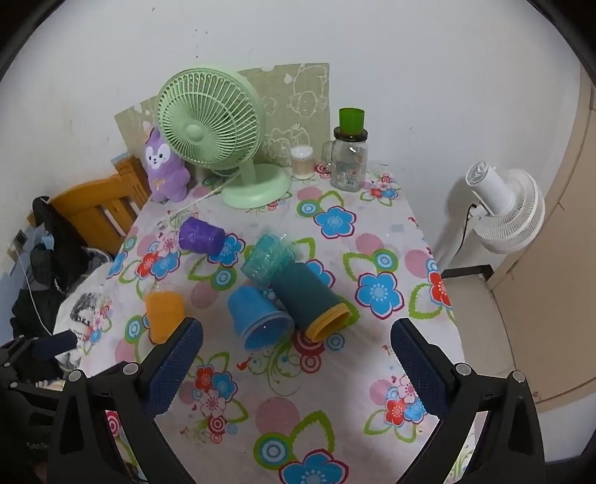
Someone meant to say 'the right one' of the orange cup at (164, 311) and the light blue cup at (257, 317), as the camera sees them, but said 'the left one' by mistake. Which did they intend, the orange cup at (164, 311) or the light blue cup at (257, 317)?
The light blue cup
If I drag the light blue cup at (257, 317) straight away from the orange cup at (164, 311), which way does it move in the image, left or right?
Right
Suppose a radar at the camera lens pinged once. Would the echo off the purple cup at (201, 235) arrive before the echo off the light blue cup at (257, 317)?
No
Would taping a card over the right half of the image leave the purple cup at (201, 235) mostly uncovered?
Yes
